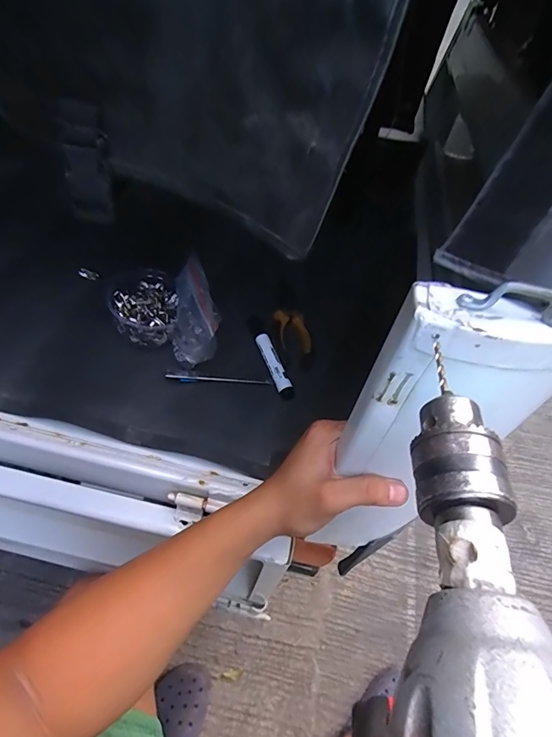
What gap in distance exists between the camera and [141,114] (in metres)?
0.279

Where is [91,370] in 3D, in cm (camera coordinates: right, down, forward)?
(-20.7, 0.2, 46.2)

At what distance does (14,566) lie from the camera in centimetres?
100.2

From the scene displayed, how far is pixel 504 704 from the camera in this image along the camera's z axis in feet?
0.310

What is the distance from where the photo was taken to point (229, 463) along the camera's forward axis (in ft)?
1.419

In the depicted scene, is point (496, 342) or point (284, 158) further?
point (284, 158)

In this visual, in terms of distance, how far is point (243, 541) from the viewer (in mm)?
343

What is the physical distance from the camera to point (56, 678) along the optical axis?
29.5 centimetres

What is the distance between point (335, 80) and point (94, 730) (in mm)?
463

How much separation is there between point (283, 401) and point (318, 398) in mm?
42

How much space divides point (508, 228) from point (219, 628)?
1.065m

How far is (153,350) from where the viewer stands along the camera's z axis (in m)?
0.491

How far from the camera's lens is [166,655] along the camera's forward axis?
0.338 m

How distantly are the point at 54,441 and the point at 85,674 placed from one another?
8.34 inches

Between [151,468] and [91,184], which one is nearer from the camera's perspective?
[91,184]

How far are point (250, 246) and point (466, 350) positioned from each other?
436 mm

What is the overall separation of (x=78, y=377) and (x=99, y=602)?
234 mm

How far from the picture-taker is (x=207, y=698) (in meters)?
0.887

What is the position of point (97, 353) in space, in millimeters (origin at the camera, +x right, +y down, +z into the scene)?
(-205, -17, 473)

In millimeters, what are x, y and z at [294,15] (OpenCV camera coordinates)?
(10, -188, 220)

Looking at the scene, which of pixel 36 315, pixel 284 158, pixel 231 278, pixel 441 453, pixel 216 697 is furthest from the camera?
pixel 216 697

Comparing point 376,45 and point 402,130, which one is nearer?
point 376,45

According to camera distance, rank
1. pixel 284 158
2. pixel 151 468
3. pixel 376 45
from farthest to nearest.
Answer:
pixel 151 468 > pixel 284 158 > pixel 376 45
